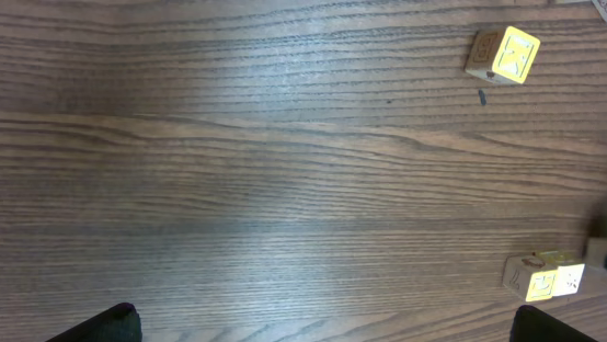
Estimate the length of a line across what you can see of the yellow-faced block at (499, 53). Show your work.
Physical size ≈ 4.1 cm
Edges: (474, 43), (530, 66)
Apparent size = sqrt((530 - 474)^2 + (66 - 43)^2) = 61 px
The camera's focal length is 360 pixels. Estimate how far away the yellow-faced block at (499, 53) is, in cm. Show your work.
Depth = focal length * physical size / apparent size = 360 * 4.1 / 61 = 24.2 cm
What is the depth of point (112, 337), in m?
0.082
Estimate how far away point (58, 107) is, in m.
0.207
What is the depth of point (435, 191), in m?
0.291
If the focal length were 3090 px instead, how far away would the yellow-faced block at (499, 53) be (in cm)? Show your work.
Depth = focal length * physical size / apparent size = 3090 * 4.1 / 61 = 207.7 cm
